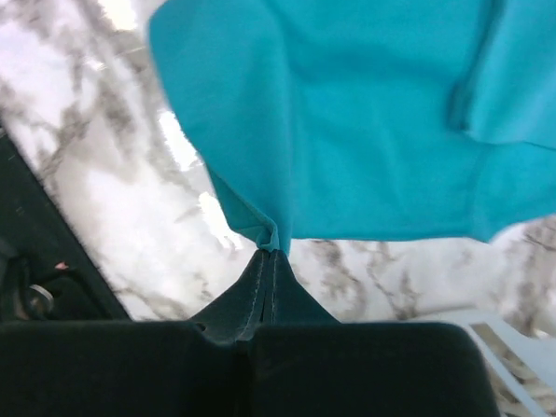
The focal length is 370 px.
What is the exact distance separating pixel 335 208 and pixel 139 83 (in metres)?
0.14

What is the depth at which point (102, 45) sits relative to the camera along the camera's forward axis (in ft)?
0.66

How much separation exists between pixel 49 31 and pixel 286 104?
132 mm

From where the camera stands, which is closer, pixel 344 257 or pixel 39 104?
pixel 39 104

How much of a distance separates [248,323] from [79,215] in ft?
0.67

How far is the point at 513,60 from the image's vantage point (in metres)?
0.20

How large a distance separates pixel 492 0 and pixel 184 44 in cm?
16.7

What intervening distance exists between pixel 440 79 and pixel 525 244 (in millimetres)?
157

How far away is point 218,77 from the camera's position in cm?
19.7

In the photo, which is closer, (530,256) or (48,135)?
(48,135)

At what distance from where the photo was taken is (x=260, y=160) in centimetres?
20.1

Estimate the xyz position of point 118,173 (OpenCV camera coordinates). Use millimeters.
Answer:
(-100, -21, 230)

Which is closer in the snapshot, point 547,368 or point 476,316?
point 547,368

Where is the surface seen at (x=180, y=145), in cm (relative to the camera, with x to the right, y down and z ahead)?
(-6.0, -3.9, 22.6)

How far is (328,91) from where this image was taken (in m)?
0.21

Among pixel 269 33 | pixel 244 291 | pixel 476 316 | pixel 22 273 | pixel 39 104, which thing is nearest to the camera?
pixel 244 291

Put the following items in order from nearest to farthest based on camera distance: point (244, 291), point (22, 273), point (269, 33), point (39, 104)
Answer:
point (244, 291), point (269, 33), point (39, 104), point (22, 273)

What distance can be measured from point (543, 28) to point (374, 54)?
96 mm

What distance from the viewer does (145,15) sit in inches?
7.73

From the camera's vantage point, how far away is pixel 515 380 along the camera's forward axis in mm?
215

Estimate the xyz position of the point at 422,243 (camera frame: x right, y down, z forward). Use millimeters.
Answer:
(107, 26, 270)

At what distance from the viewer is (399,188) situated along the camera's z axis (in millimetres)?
241

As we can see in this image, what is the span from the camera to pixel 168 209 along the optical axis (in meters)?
0.24
